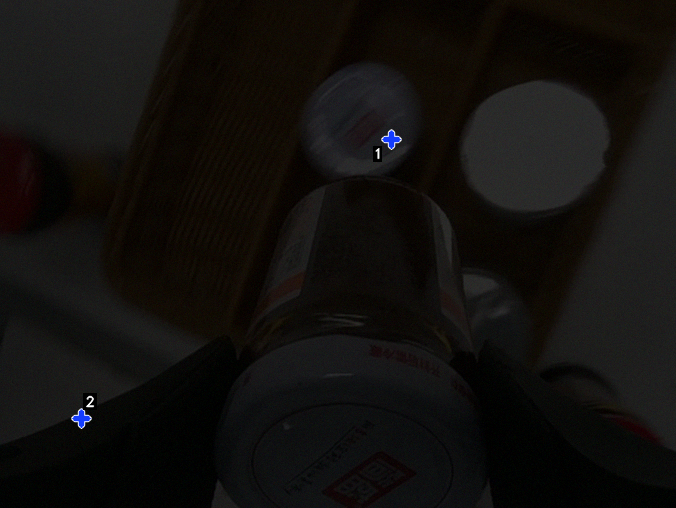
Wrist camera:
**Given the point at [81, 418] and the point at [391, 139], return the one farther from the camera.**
point at [391, 139]

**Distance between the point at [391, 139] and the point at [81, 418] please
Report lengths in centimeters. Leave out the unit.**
24.8

